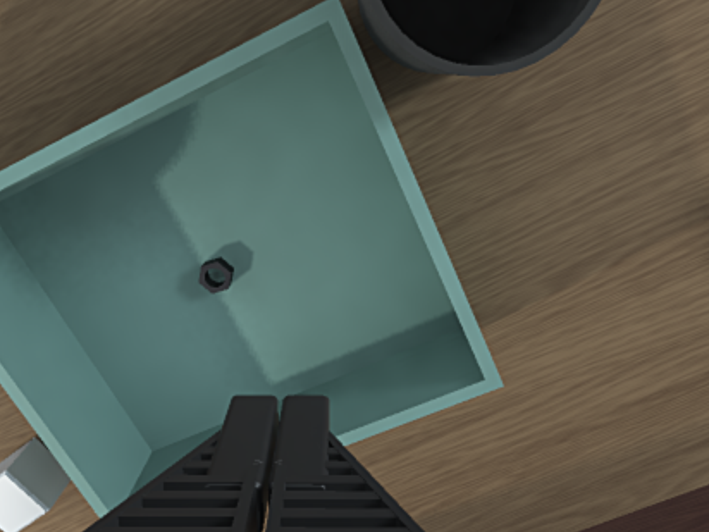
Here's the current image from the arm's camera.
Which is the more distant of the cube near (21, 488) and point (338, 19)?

the cube near (21, 488)

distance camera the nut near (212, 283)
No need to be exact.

31 centimetres

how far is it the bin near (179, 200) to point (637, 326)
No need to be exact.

26 centimetres

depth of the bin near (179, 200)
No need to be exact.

30 centimetres

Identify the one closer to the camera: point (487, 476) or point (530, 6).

point (530, 6)

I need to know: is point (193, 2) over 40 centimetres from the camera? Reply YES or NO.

NO

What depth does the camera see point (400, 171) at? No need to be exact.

24 centimetres

